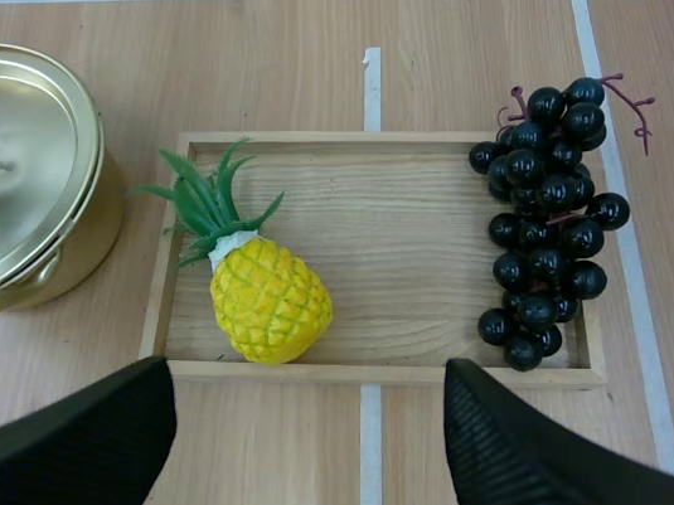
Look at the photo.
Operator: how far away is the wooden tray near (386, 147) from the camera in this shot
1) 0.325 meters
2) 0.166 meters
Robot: 1)
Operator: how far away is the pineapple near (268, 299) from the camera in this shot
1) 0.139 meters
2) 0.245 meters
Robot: 2)
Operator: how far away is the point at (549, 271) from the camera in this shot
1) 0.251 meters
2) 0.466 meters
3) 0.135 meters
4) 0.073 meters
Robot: 1)
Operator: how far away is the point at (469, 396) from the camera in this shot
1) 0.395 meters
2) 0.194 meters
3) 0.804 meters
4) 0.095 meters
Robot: 4)
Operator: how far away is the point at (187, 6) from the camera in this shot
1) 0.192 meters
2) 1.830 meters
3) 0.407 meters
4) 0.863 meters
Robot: 3)
